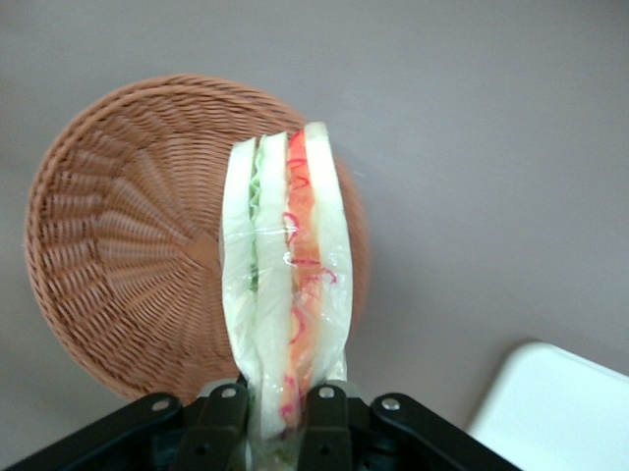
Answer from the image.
The sandwich @ (286, 276) from the tray @ (550, 413), distance? Roughly is fine.

approx. 15 inches

Which is more close to camera, the sandwich @ (286, 276) or the empty basket @ (129, 255)?

the sandwich

Please tell me whether the tray @ (550, 413) or point (287, 307) is farther from the camera.

the tray @ (550, 413)

Find the distance between point (592, 339) and the camera. Roughly is fine.

approx. 15 inches

Depth estimate for point (585, 96), please. Roughly is fine.

approx. 13 inches

Camera-wise, point (262, 414) or point (153, 190), which is closer?

point (262, 414)

Find the depth of point (220, 347). Roughly is fine.

approx. 15 inches

